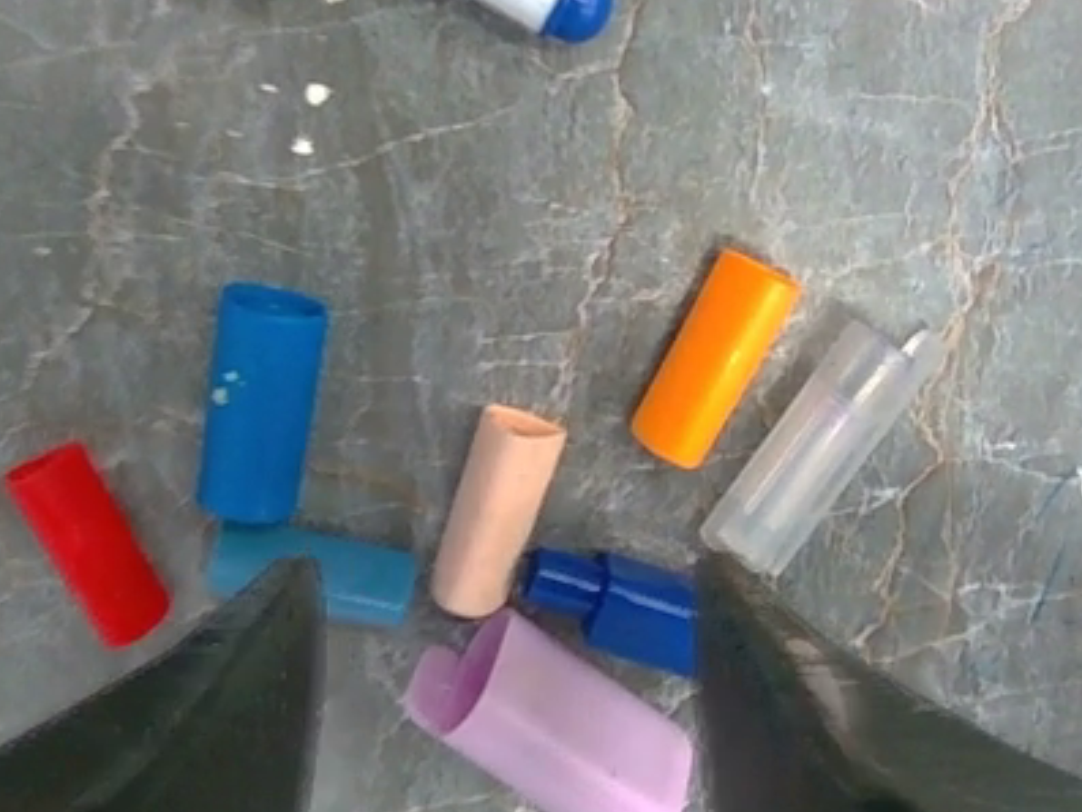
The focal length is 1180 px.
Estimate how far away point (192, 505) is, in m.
0.181
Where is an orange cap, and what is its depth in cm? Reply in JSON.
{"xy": [745, 298], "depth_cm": 16.4}
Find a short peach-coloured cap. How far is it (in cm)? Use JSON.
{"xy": [521, 442], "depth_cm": 17.0}
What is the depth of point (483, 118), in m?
0.163
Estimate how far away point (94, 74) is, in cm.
16.0
